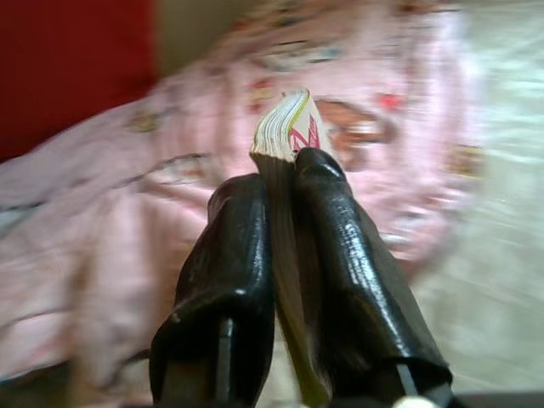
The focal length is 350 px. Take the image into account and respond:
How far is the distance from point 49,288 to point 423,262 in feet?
1.438

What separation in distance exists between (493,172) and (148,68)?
2.474ft

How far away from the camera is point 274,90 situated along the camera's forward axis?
759mm

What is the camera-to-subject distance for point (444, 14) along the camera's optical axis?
0.806 metres

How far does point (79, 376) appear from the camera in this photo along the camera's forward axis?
0.342m

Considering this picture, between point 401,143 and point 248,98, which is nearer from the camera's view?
point 401,143

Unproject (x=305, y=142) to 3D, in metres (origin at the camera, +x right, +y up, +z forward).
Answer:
(0.013, 0.020, 0.118)

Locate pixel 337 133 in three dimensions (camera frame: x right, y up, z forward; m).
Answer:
(0.126, 0.118, 0.602)

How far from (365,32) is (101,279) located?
2.735ft

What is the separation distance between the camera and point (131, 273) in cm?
38.2

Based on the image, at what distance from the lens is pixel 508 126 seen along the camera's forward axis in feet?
1.848

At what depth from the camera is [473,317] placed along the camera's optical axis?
0.358m

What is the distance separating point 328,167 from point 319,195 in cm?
1.8

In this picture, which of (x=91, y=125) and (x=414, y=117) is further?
(x=91, y=125)

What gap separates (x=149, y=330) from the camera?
364 mm

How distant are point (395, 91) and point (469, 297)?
43.2 cm

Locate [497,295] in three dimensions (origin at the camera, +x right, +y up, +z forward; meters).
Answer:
(0.255, -0.105, 0.370)

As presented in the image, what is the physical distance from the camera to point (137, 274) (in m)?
0.382

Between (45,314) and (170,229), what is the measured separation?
165mm

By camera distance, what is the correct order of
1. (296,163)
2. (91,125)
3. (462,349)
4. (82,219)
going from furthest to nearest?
1. (91,125)
2. (82,219)
3. (462,349)
4. (296,163)

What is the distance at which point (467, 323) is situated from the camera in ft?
1.163

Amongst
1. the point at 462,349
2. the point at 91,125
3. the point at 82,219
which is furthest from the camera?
the point at 91,125

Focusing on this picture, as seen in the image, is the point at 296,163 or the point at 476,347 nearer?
the point at 296,163
